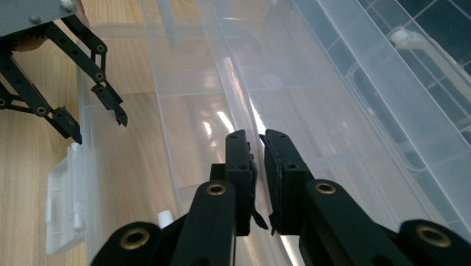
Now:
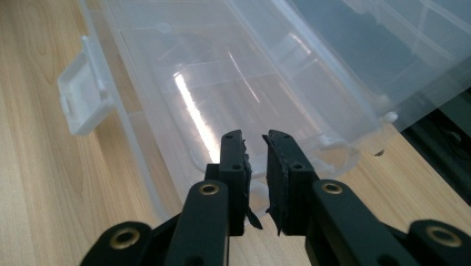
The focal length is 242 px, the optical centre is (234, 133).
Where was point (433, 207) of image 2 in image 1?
out of view
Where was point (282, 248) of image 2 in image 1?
out of view
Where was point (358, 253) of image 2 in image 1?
on the gripper
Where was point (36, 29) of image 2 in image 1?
[55, 83]
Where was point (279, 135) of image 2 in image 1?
on the gripper
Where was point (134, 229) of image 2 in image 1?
on the gripper
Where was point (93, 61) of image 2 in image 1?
[75, 184]
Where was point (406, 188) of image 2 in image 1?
out of view
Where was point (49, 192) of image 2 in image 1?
out of view
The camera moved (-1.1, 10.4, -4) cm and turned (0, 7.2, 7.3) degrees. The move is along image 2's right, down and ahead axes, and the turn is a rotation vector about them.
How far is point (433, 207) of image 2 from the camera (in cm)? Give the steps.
In image 1: out of view, so can't triangulate
Estimated depth ≈ 35.1 cm
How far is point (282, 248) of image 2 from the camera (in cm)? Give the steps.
In image 1: out of view, so can't triangulate
Estimated depth ≈ 25.1 cm
